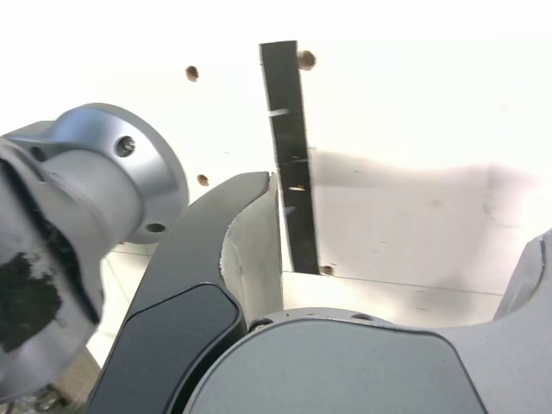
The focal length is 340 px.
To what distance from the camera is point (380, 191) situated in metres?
0.19

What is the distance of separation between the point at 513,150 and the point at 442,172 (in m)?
0.03

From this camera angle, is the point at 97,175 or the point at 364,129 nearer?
the point at 364,129

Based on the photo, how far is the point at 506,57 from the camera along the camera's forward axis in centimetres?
14.2

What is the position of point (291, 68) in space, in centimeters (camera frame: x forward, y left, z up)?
(17.0, -0.9, 7.0)

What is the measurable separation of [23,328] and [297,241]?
0.15m

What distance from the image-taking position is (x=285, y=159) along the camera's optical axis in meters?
0.20

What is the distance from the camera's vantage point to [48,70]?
0.700ft

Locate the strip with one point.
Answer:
[289, 147]

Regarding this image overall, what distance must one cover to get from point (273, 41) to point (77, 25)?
0.388 feet

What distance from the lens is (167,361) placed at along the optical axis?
6.1cm

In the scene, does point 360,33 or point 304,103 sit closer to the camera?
point 360,33

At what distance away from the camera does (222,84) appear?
185 millimetres

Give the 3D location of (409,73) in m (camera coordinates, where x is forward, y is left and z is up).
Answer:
(0.156, -0.063, 0.062)

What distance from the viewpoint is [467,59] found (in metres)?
0.15

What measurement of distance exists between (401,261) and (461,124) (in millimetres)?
92

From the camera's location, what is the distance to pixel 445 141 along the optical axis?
0.548 ft

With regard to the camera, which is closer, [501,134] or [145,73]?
[501,134]
